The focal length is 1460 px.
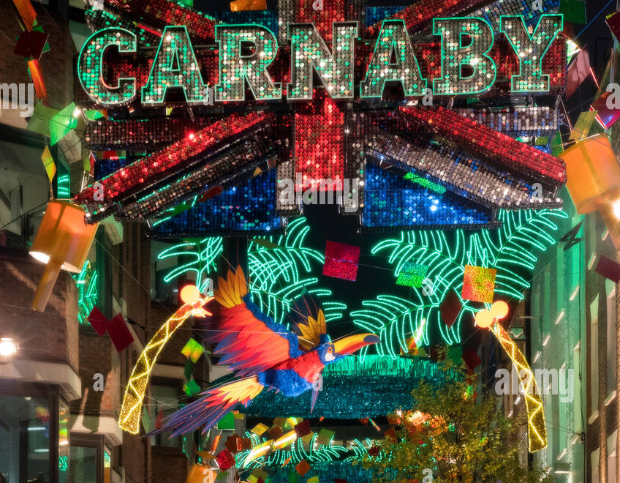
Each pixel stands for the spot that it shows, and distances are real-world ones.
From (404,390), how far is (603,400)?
17.6 feet

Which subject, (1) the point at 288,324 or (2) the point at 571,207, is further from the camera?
(2) the point at 571,207

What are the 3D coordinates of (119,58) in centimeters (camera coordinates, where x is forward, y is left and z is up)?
(1676, 218, 210)

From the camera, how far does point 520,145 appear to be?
16.7 meters

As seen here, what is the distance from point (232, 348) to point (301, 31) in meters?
8.90

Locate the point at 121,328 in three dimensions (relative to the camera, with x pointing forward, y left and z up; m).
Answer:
(25.51, 3.27, -1.52)

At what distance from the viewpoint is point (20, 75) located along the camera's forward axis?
23081mm

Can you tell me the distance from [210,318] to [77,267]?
276 inches

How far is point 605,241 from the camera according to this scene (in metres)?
30.3

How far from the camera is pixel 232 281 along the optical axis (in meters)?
24.4

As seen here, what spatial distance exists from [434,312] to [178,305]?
9.73 metres

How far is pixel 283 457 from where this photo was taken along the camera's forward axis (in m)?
41.3

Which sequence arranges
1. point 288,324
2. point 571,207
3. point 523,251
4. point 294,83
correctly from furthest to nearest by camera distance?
point 571,207, point 288,324, point 523,251, point 294,83

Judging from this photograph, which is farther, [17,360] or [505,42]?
[17,360]

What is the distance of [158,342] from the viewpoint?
23814 mm

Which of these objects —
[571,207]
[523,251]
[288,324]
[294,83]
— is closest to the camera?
[294,83]

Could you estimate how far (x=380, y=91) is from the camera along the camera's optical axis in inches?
641

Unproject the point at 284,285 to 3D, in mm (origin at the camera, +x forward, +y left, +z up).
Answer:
(23652, 419, -714)

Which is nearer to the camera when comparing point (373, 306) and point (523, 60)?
point (523, 60)

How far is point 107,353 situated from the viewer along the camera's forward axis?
2908 cm

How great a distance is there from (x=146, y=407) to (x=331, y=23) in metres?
21.3

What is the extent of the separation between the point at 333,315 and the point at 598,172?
826 centimetres

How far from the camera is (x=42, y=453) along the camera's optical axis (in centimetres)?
2364
